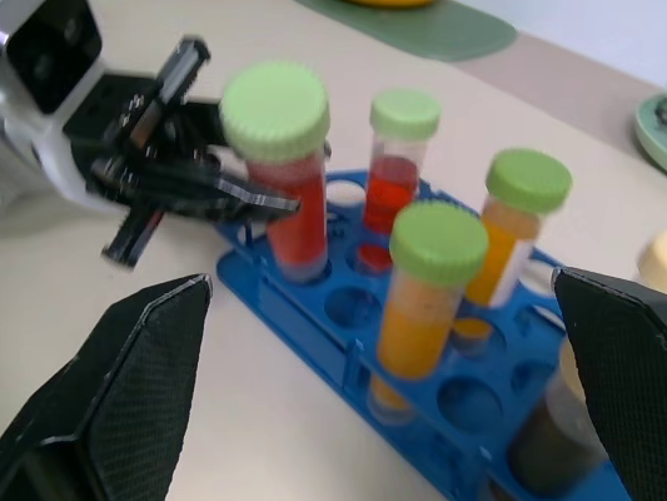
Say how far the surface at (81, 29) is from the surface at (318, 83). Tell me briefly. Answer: Close to 3.7 inches.
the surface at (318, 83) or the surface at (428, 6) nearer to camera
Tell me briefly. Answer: The surface at (318, 83) is nearer the lens.
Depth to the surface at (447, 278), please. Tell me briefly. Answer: About 6.5 inches from the camera.
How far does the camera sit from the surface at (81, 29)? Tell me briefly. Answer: Roughly 7.6 inches from the viewpoint.
